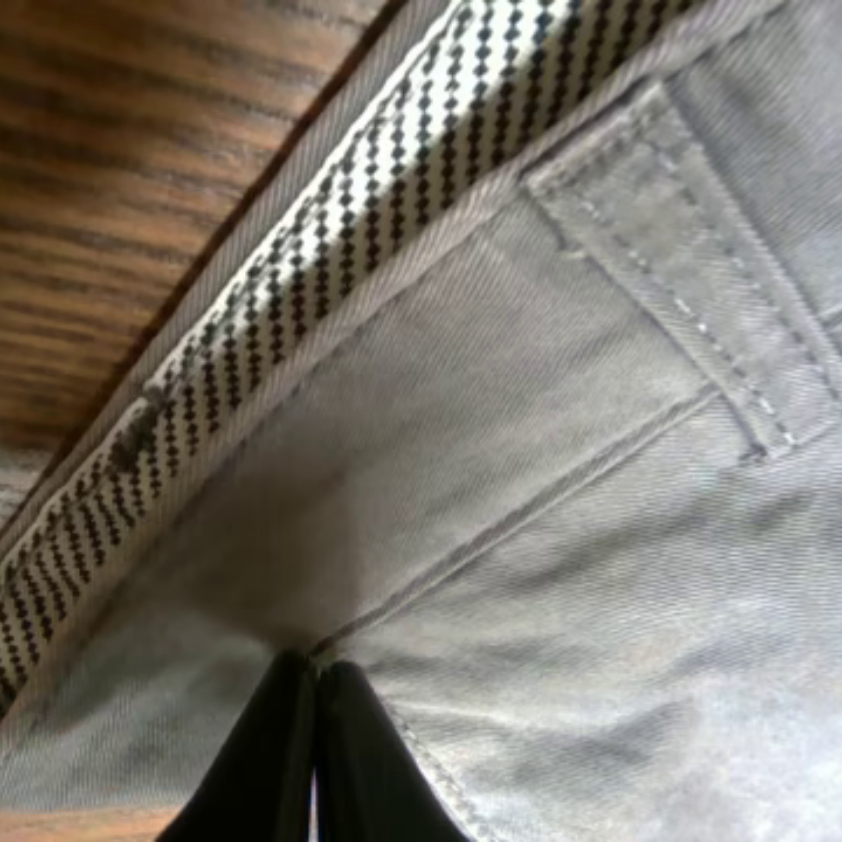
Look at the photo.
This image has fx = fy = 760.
Q1. In the end effector's frame, what displacement reaches the grey cloth near [637, 487]? Answer in cm.
A1. right by 3.6 cm, up by 2.9 cm, forward by 0.2 cm

